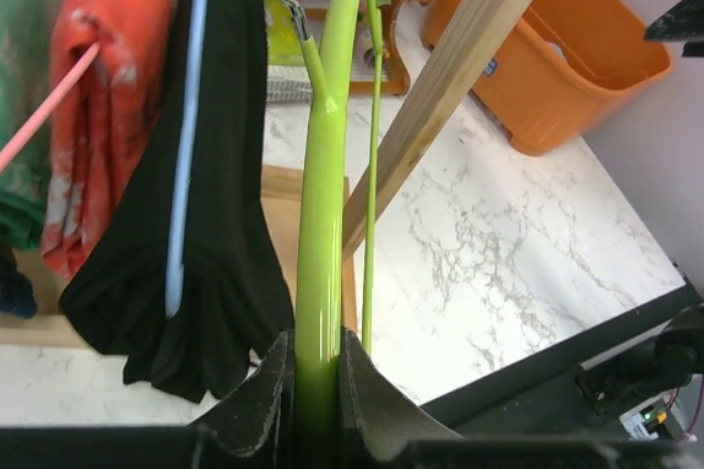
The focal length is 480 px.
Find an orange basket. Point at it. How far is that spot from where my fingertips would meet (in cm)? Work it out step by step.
Where the fingertips would meet: at (319, 343), depth ~ 14.9 cm
Orange basket: at (580, 59), depth ~ 90.4 cm
Forward = object depth - fingertip depth = 90.4 - 14.9 = 75.5 cm
Right of the fingertips ~ 48.8 cm
Down from the fingertips ~ -44.3 cm
Total distance = sqrt(forward**2 + right**2 + down**2) = sqrt(75.5**2 + 48.8**2 + (-44.3)**2) = 100.2 cm
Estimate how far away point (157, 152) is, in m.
0.208
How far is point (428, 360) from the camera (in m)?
0.611
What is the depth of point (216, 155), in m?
0.216
